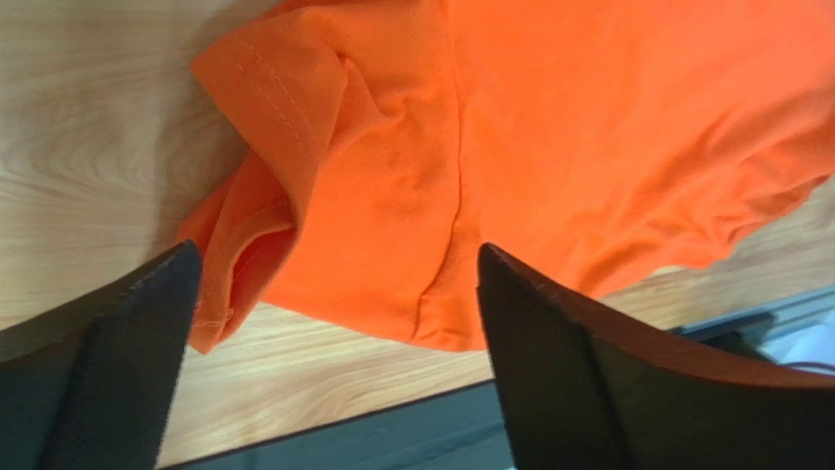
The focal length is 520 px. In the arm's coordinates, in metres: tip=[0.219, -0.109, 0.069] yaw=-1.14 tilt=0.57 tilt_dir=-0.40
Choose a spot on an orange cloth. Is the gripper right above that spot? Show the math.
Orange cloth: pixel (545, 79)
Where the gripper would land: (308, 214)
Offset right in the image ≈ 0.136 m
Offset up in the image ≈ 0.017 m
Image right, in the arm's axes = (cos(yaw), sin(yaw)) = (cos(-1.14), sin(-1.14)) = (0.418, -0.909)
Image up, in the arm's axes = (-sin(yaw), cos(yaw)) = (0.909, 0.418)
Move = offset right × image right + offset up × image up = 0.136 × (0.418, -0.909) + 0.017 × (0.909, 0.418) = (0.072, -0.117) m
New position = tip + move = (0.219, -0.109) + (0.072, -0.117) = (0.291, -0.226) m
Distance to move = √(0.072² + (-0.117)²) = 0.137 m
Lined up (within 0.02 m)? 0.137 ≥ 0.02, so no
